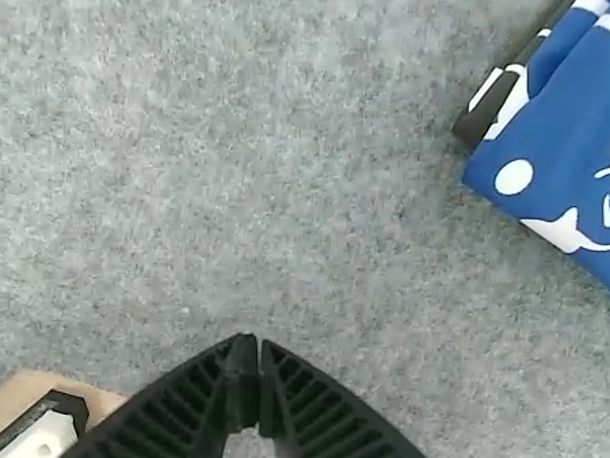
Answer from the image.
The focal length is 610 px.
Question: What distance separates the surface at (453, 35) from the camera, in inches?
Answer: Estimated at 8.3 in.

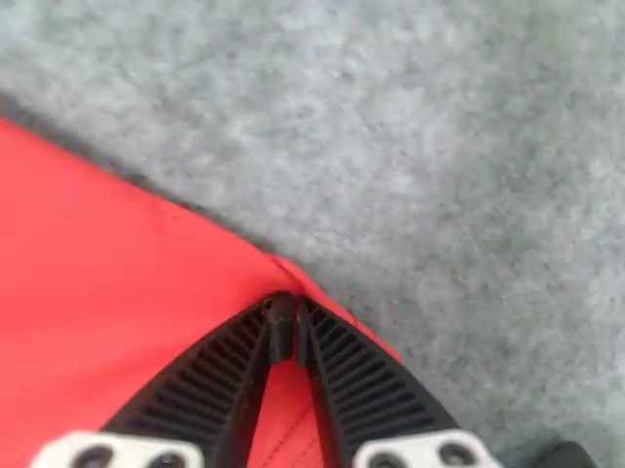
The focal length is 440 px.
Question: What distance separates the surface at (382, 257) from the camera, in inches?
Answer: Estimated at 5.0 in.

